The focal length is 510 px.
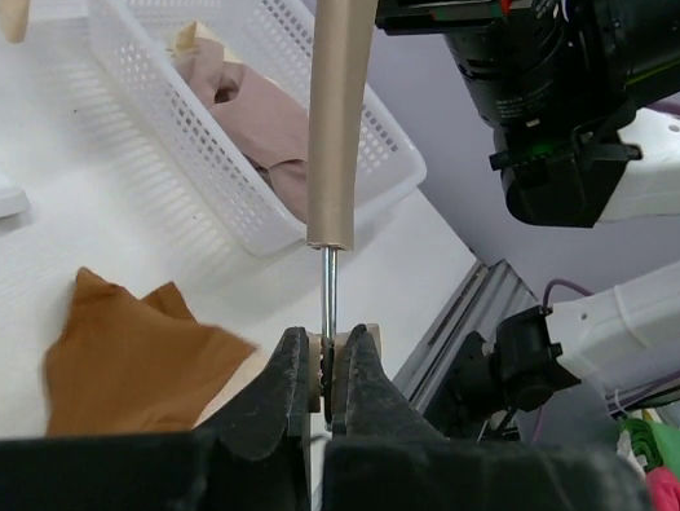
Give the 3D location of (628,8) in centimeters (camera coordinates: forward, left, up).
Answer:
(24.1, -13.7, 11.7)

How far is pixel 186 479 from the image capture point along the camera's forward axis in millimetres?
39

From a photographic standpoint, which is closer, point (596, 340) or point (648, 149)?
point (648, 149)

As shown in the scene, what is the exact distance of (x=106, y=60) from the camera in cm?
49.9

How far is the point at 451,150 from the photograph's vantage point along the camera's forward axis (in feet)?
2.581

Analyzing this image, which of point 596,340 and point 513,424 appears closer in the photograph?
point 596,340

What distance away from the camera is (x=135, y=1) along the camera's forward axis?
1.725ft

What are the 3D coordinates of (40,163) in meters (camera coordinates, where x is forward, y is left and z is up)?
(0.425, 0.248, 0.076)

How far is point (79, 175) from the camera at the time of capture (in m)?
0.440

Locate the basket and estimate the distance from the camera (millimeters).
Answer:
(166, 108), 461 millimeters

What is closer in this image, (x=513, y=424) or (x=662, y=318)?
(x=662, y=318)

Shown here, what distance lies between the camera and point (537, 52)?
246mm

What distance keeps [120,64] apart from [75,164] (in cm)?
10.9

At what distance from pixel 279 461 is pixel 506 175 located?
10.74 inches

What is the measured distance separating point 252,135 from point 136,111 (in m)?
0.119

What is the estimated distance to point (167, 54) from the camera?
23.00 inches

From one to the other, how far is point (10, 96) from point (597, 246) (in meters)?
0.740

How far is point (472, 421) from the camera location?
0.572 meters
